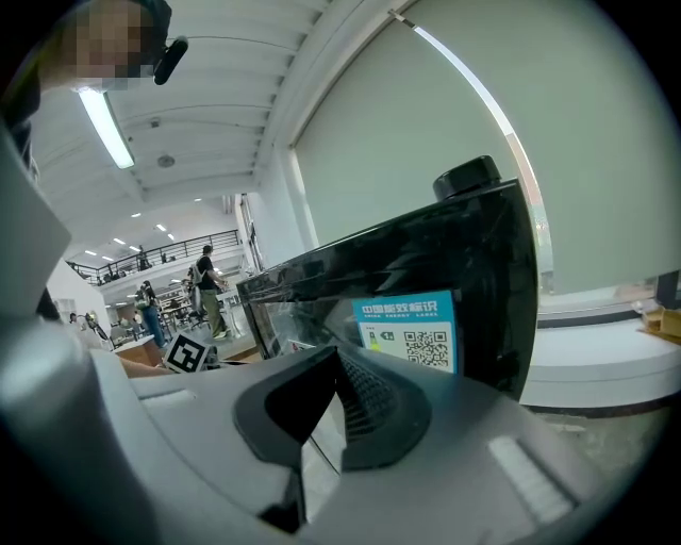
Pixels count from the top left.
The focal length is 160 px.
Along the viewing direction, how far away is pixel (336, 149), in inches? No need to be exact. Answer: 52 in
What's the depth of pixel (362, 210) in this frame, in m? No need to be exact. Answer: 1.31 m
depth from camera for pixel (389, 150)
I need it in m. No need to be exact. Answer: 0.96 m
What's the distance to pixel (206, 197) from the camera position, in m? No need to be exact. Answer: 2.24 m
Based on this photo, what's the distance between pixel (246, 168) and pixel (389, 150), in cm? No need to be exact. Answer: 266 cm
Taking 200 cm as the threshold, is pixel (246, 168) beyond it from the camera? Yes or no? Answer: Yes
